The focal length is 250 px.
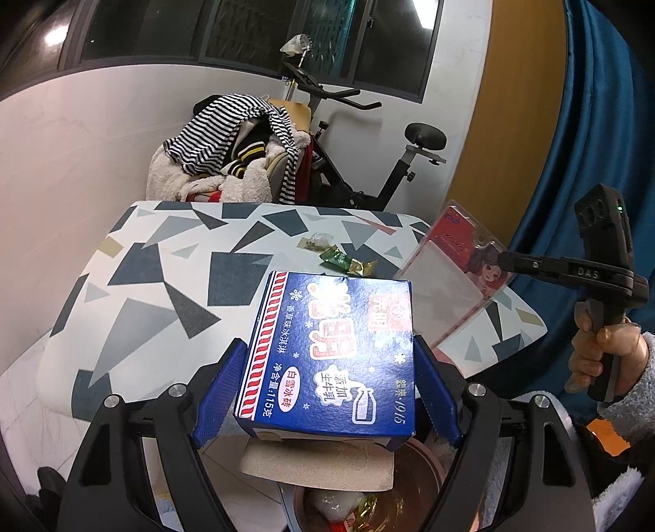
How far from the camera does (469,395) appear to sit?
6.6cm

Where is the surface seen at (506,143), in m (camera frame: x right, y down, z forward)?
(0.592, -0.419, 0.584)

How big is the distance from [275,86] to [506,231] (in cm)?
153.6

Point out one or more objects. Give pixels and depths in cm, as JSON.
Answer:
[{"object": "dark blue carton", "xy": [332, 352], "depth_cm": 10.8}]

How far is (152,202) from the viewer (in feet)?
1.828

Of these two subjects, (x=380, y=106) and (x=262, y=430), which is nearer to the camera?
(x=262, y=430)

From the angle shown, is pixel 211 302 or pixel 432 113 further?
pixel 432 113

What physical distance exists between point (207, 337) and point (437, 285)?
28.5 cm

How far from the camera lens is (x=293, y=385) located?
3.83 inches

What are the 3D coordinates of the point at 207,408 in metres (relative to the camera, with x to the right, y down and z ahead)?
(-0.039, 0.045, 0.068)

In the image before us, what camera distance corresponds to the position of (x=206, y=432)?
0.208ft

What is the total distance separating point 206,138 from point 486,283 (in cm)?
99.3

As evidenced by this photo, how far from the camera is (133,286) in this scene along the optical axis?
31.7 cm

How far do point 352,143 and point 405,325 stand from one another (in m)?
1.509

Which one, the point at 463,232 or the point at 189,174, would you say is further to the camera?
the point at 189,174

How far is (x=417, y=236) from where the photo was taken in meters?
0.695

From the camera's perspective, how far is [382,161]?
135.3cm

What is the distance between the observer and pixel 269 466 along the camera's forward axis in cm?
8.8
